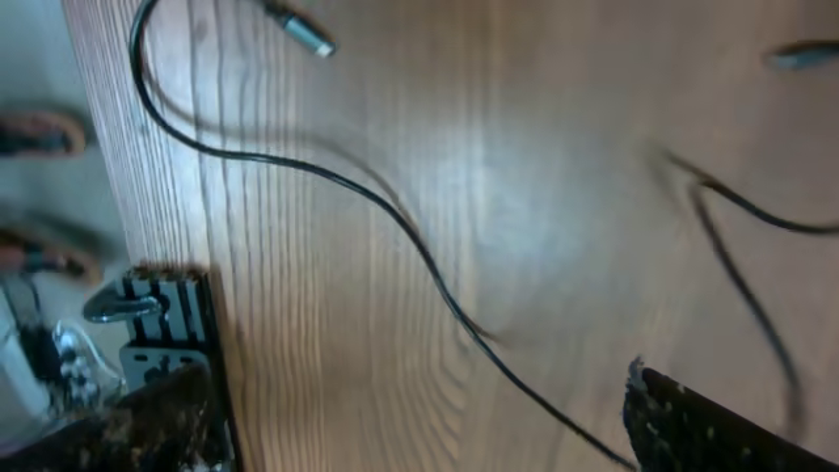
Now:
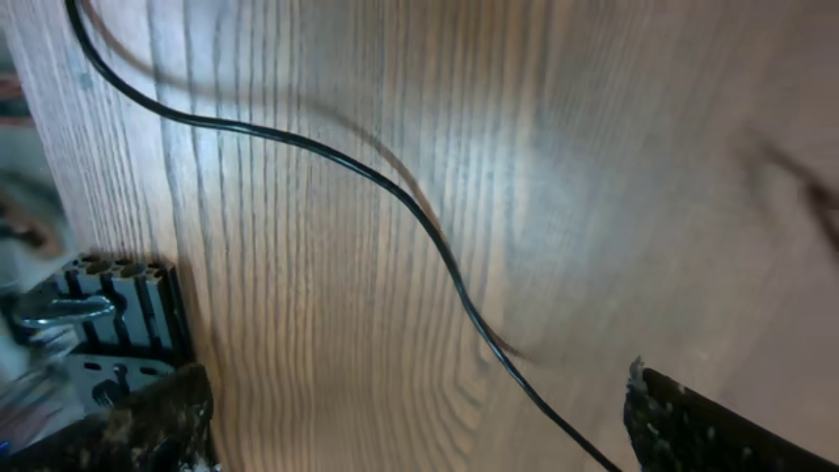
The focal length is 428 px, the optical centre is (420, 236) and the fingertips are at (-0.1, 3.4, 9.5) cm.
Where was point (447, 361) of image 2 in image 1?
[433, 345]
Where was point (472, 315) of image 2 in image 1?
[450, 304]
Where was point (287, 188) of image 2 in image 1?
[296, 204]
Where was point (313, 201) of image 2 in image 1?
[317, 213]
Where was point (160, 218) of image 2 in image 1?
[196, 233]
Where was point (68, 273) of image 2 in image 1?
[125, 279]
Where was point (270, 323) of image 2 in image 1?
[284, 317]
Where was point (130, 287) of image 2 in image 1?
[173, 289]
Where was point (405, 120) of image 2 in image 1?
[385, 148]
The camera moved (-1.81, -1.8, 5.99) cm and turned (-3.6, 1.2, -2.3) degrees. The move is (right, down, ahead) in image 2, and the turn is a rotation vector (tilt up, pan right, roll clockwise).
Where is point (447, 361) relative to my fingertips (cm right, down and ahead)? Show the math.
In image 1: (433, 345)
Lens distortion: small
Corrected for the turn = (433, 345) rotated by (3.6, -1.2, 2.3) degrees = (420, 317)
Shift in y = 317 − 361 = -44 px
Pixels from centre = 317 − 236 = 81 px
Depth = (focal length × move down − pixels from centre × move ahead) ÷ shift = (428 × (-1.8) − 81 × 5.99) ÷ (-44) = (-770.4 − 485.19) ÷ (-44) = -1255.59 ÷ (-44) = 28.5 cm
Right of the camera = (x − centre x) × depth ÷ focal length = (447 − 420) × 28.5 ÷ 428 = 1.8 cm
Down from the camera = (y − centre y) × depth ÷ focal length = (361 − 236) × 28.5 ÷ 428 = 8.3 cm
Offset = (right, down, depth) − fingertips = (1.8, 8.3, 28.5) − (-0.1, 3.4, 9.5) = (1.9, 4.9, 19.0) cm
If I closed now, would that point be between the fingertips? no
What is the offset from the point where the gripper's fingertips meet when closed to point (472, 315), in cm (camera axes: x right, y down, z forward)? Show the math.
In image 1: (450, 304)
Lens distortion: small
Corrected for the turn = (450, 304) rotated by (3.6, -1.2, 2.3) degrees = (439, 278)
Shift in y = 278 − 315 = -37 px
Pixels from centre = 278 − 236 = 42 px
Depth = (focal length × move down − pixels from centre × move ahead) ÷ shift = (428 × (-1.8) − 42 × 5.99) ÷ (-37) = (-770.4 − 251.58) ÷ (-37) = -1021.98 ÷ (-37) = 27.6 cm
Right of the camera = (x − centre x) × depth ÷ focal length = (472 − 420) × 27.6 ÷ 428 = 3.4 cm
Down from the camera = (y − centre y) × depth ÷ focal length = (315 − 236) × 27.6 ÷ 428 = 5.1 cm
Offset = (right, down, depth) − fingertips = (3.4, 5.1, 27.6) − (-0.1, 3.4, 9.5) = (3.5, 1.7, 18.1) cm
If I closed now, would that point be between the fingertips? no
